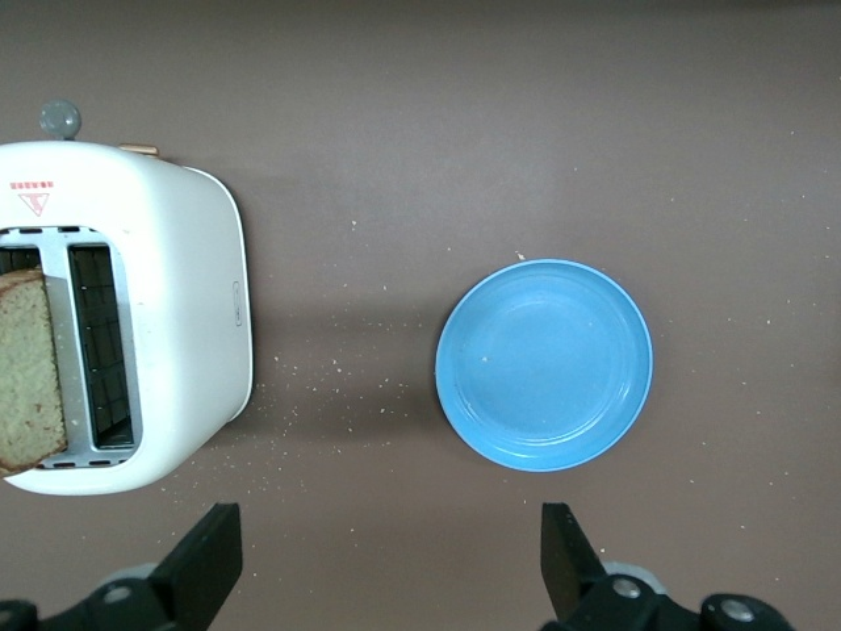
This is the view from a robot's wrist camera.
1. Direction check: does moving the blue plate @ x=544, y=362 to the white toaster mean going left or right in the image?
left
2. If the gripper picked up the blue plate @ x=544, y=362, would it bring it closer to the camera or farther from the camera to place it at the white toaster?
closer
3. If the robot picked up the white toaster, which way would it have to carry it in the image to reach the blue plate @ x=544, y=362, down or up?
down
